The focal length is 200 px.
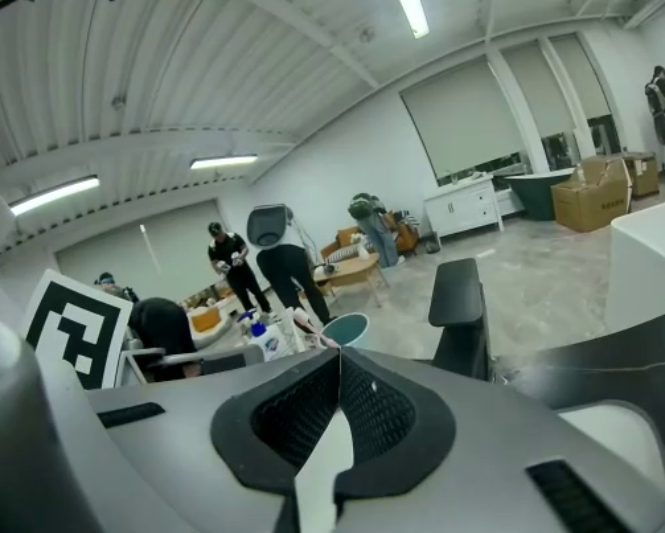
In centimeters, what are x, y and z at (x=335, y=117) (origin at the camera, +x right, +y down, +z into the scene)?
(2.7, -262.1, 297.7)

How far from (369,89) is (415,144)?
47.08 inches

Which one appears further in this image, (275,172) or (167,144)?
(275,172)

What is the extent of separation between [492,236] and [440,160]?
1462 millimetres

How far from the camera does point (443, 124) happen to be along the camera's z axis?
2.446 m

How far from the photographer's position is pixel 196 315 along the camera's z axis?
10.344 ft

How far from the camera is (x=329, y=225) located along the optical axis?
4169 mm

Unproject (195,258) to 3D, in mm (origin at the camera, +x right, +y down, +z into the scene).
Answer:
(-2898, -134, 3763)

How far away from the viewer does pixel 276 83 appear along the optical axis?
1.895 m

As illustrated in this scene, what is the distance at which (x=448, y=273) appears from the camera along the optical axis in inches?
7.40

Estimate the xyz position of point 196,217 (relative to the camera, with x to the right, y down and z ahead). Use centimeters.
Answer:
(-298.7, -103.0, 383.0)

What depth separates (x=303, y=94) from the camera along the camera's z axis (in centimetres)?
232.4

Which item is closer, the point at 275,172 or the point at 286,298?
the point at 286,298

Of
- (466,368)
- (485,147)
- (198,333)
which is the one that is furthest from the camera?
(198,333)

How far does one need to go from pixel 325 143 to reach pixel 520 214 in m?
3.618

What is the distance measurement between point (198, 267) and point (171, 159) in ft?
7.290

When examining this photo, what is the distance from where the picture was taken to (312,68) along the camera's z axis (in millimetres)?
1810

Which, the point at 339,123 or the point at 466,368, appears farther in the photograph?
the point at 339,123

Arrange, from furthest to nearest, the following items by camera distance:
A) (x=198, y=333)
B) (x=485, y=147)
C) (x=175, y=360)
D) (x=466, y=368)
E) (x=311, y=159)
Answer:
1. (x=311, y=159)
2. (x=198, y=333)
3. (x=485, y=147)
4. (x=466, y=368)
5. (x=175, y=360)

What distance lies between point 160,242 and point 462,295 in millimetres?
4677

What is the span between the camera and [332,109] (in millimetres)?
2916

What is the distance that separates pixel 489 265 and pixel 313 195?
11.293 ft

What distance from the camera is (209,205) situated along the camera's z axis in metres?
4.097
